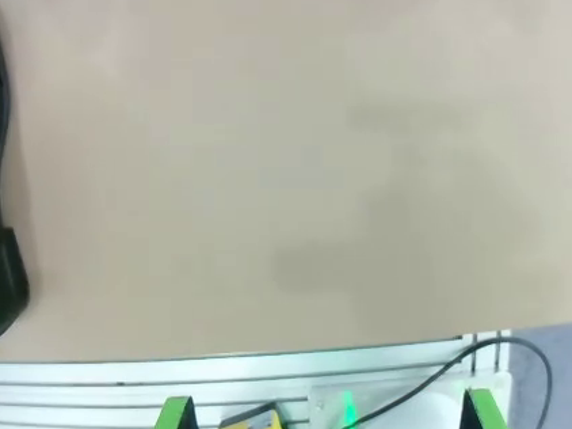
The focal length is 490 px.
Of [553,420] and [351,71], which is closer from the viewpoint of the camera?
[351,71]

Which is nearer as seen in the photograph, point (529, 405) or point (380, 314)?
point (380, 314)

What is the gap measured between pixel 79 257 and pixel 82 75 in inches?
5.52

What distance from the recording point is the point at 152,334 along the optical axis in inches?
14.77

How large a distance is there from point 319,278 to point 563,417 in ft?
4.818

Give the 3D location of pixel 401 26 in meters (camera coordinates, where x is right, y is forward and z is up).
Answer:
(0.082, 0.336, 0.139)

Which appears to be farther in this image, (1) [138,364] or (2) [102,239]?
(1) [138,364]

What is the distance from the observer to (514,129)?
0.346 meters

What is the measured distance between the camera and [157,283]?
368 mm

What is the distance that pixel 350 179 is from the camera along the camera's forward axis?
0.354 metres

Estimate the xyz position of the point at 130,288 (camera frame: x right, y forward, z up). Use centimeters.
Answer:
(-12.2, 36.9, -5.6)

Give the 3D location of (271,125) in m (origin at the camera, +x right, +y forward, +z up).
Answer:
(-0.011, 0.349, 0.064)

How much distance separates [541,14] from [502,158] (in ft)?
0.406

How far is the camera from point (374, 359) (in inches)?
20.49

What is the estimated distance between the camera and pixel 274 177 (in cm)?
35.5

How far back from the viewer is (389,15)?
335 mm

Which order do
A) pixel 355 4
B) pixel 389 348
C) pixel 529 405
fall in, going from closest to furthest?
1. pixel 355 4
2. pixel 389 348
3. pixel 529 405

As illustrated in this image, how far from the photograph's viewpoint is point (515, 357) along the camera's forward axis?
131.2 centimetres

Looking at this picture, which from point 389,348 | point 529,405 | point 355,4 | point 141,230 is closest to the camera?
point 355,4

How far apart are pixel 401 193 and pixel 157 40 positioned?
0.697 feet

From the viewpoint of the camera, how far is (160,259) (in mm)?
365

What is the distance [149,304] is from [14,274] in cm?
11.1

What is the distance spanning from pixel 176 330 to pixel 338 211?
15.6 cm
